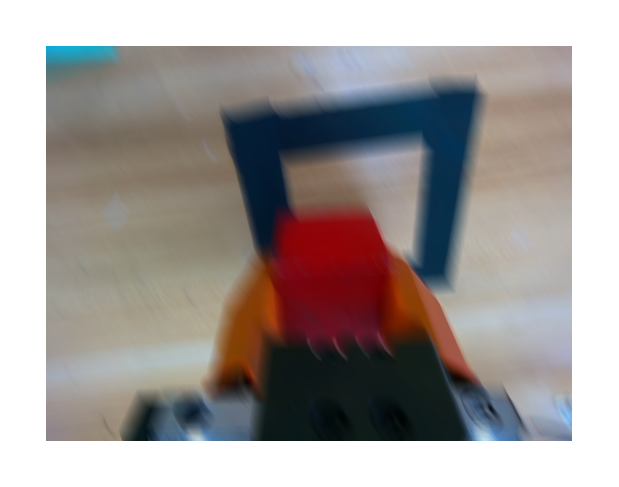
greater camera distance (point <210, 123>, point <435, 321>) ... Point <210, 123>.
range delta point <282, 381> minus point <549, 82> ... -58mm.
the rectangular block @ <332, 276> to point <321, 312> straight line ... 16mm.
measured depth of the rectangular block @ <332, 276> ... 109mm.
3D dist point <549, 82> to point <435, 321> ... 110mm.
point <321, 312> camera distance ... 117mm.
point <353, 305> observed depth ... 115mm.
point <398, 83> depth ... 125mm.
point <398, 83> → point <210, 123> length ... 76mm.
